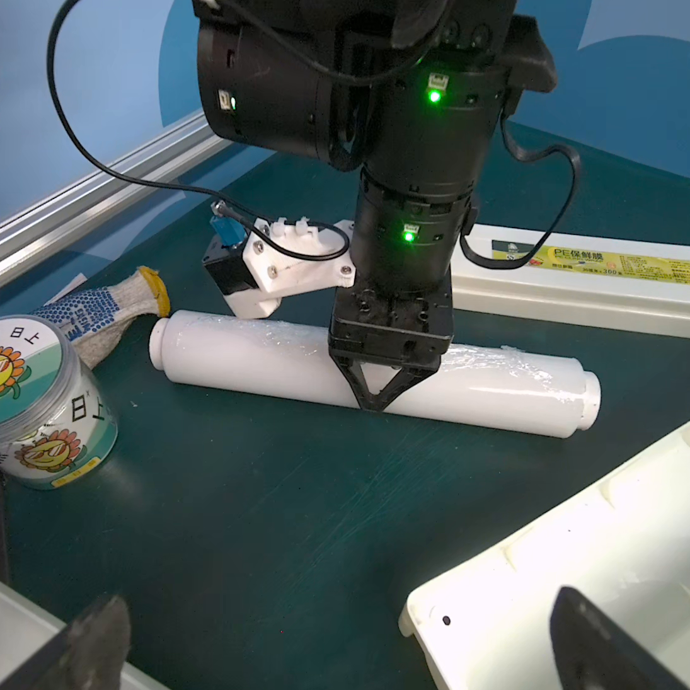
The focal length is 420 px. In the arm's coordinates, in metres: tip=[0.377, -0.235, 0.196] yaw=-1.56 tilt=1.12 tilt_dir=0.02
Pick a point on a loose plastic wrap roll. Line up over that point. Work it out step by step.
Loose plastic wrap roll: at (250, 357)
Where the gripper would land: (345, 659)
Offset right in the image ≈ -0.064 m
Offset up in the image ≈ 0.166 m
Image right, in the arm's axes = (cos(yaw), sin(yaw)) = (cos(-1.56), sin(-1.56)) = (0.011, -1.000)
Image up, in the arm's axes = (-sin(yaw), cos(yaw)) = (1.000, 0.011)
Move = offset right × image right + offset up × image up = -0.064 × (0.011, -1.000) + 0.166 × (1.000, 0.011) = (0.165, 0.066) m
New position = tip + move = (0.377, -0.235) + (0.165, 0.066) = (0.542, -0.169) m
Distance to move = √(0.165² + 0.066²) = 0.178 m
Lined up to begin with (within 0.02 m)? 0.178 ≥ 0.02, so no
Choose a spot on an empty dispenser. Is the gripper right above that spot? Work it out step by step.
Empty dispenser: at (656, 537)
Where the gripper would land: (345, 659)
Offset right in the image ≈ 0.203 m
Offset up in the image ≈ 0.060 m
Image right, in the arm's axes = (cos(yaw), sin(yaw)) = (cos(-1.56), sin(-1.56)) = (0.011, -1.000)
Image up, in the arm's axes = (-sin(yaw), cos(yaw)) = (1.000, 0.011)
Move = offset right × image right + offset up × image up = 0.203 × (0.011, -1.000) + 0.060 × (1.000, 0.011) = (0.062, -0.202) m
New position = tip + move = (0.377, -0.235) + (0.062, -0.202) = (0.439, -0.437) m
Distance to move = √(0.062² + (-0.202)²) = 0.211 m
Lined up (within 0.02 m)? 0.211 ≥ 0.02, so no
